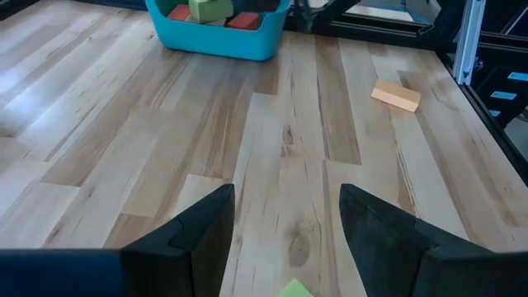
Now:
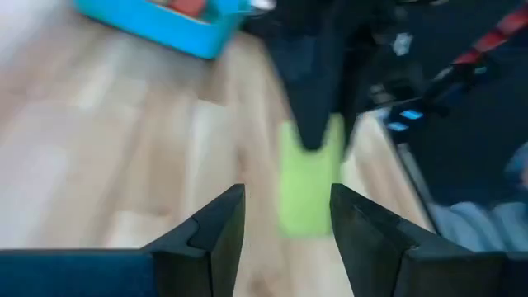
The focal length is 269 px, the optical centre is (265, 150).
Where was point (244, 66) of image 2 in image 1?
[297, 60]
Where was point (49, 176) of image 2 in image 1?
[145, 153]
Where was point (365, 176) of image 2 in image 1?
[433, 143]
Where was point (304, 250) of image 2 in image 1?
hidden
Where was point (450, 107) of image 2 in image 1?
out of view
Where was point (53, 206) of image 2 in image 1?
[146, 171]
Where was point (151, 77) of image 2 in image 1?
[215, 82]
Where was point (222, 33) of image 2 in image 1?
[267, 34]
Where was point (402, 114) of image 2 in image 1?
[510, 77]
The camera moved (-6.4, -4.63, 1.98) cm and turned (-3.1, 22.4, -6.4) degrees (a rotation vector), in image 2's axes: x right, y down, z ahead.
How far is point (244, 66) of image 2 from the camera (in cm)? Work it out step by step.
Match in image 1: (297, 60)
Lens distortion: small
Corrected for the turn = (297, 60) rotated by (3.1, -22.4, 6.4) degrees = (201, 39)
Disparity in x = 201 - 244 = -43 px
Pixels from centre = 201 - 265 = -64 px
Depth = (focal length · move right - pixels from centre · move ahead) / disparity = (269 · (-6.4) - (-64) · 1.98) / (-43) = (-1721.6 - (-126.72)) / (-43) = -1594.88 / (-43) = 37.1 cm
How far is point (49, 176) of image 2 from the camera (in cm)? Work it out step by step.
Match in image 1: (145, 153)
Lens distortion: small
Corrected for the turn = (145, 153) rotated by (3.1, -22.4, 6.4) degrees = (-17, 112)
Disparity in x = -17 - 49 = -66 px
Pixels from centre = -17 - 265 = -282 px
Depth = (focal length · move right - pixels from centre · move ahead) / disparity = (269 · (-6.4) - (-282) · 1.98) / (-66) = (-1721.6 - (-558.36)) / (-66) = -1163.24 / (-66) = 17.6 cm
